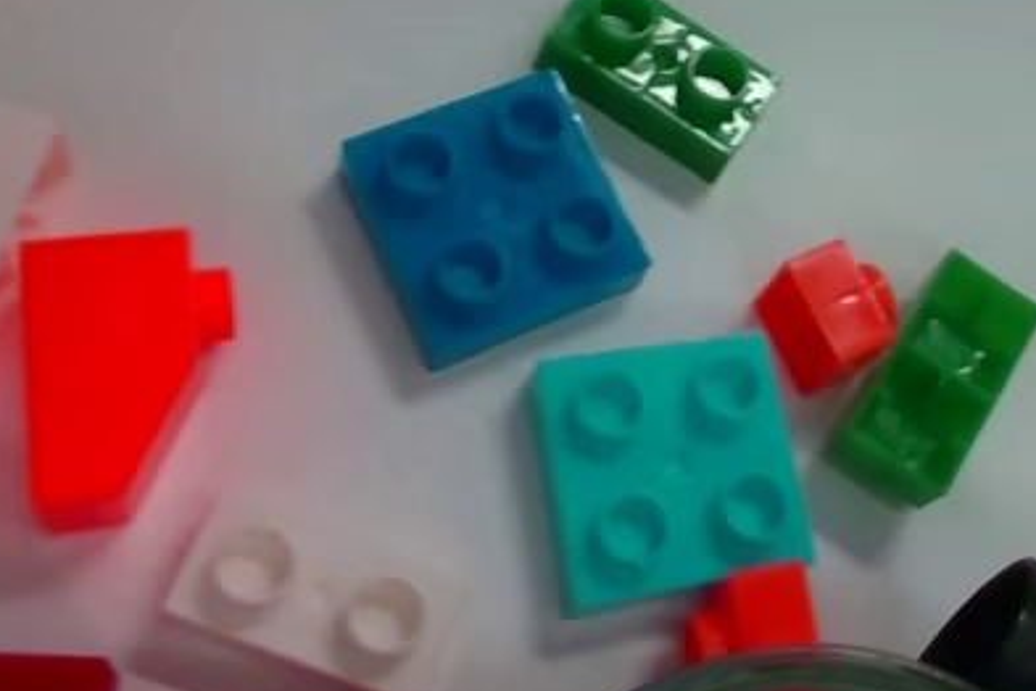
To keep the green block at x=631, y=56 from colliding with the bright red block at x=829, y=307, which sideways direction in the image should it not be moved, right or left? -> Right
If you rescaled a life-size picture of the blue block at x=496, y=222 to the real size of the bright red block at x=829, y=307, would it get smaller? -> Yes
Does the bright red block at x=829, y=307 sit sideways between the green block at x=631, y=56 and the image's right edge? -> Yes
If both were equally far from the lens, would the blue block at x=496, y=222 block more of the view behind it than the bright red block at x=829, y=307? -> Yes
